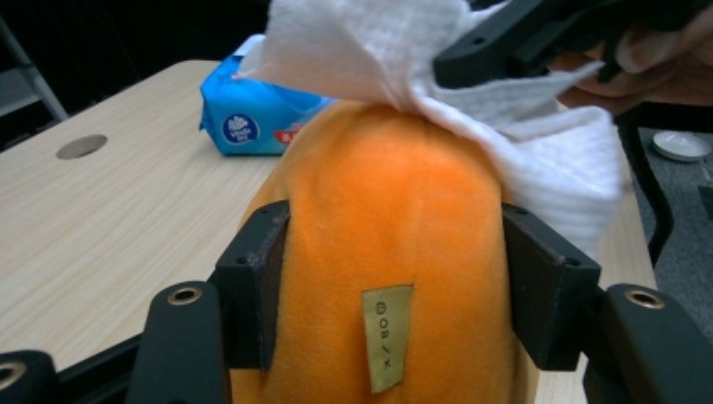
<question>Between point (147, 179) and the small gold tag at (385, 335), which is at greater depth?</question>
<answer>point (147, 179)</answer>
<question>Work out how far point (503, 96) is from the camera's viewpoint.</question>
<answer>approximately 9.9 centimeters</answer>
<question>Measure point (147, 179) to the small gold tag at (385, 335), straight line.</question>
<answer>approximately 33.3 centimeters</answer>
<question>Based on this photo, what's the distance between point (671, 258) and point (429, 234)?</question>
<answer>approximately 124.2 centimeters</answer>
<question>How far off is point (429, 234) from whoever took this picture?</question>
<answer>approximately 7.9 centimeters</answer>
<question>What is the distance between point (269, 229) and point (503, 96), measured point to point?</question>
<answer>approximately 7.1 centimeters</answer>
